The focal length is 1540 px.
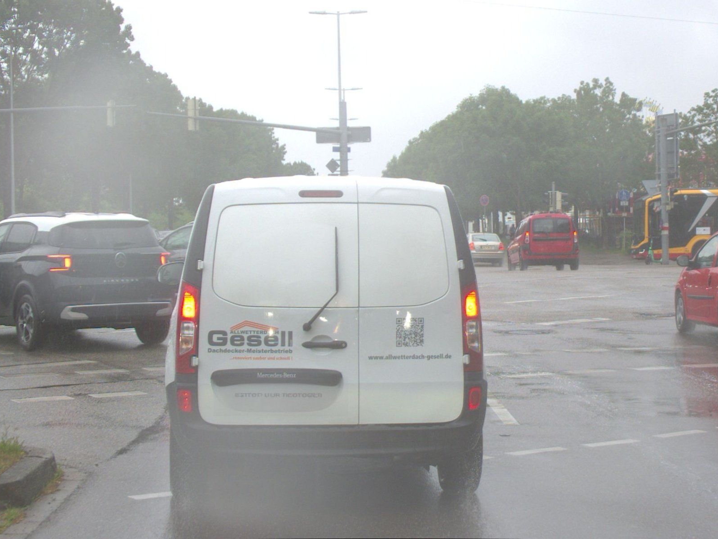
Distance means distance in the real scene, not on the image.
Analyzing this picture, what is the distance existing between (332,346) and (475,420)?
83 centimetres

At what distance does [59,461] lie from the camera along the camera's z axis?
9.17 metres

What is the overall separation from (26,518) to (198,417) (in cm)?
108

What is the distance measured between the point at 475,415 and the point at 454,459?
25 cm

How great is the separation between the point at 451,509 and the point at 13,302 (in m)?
2.60

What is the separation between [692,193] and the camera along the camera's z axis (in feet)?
217

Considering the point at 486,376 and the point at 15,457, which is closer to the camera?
the point at 486,376

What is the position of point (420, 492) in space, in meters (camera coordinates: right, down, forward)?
(0.32, 1.14, 7.93)

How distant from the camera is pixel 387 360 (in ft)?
25.7

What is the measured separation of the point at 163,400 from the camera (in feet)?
25.6

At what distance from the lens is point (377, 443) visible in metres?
7.76

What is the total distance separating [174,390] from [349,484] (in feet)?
3.33

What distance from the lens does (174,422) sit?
7809 millimetres

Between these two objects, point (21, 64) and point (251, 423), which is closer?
point (251, 423)

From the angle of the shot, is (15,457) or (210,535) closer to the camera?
(210,535)

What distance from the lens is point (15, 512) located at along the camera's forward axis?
320 inches

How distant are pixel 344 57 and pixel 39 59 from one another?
203ft

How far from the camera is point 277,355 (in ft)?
25.6

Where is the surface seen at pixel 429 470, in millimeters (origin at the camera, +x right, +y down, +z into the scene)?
(379, 1070, 8234)

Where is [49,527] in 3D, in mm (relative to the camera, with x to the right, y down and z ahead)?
(-1578, 1306, 7852)

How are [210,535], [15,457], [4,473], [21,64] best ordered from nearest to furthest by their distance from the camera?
[210,535] → [4,473] → [15,457] → [21,64]

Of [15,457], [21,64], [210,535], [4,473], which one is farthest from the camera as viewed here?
[21,64]

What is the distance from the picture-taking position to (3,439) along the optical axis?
30.0 ft
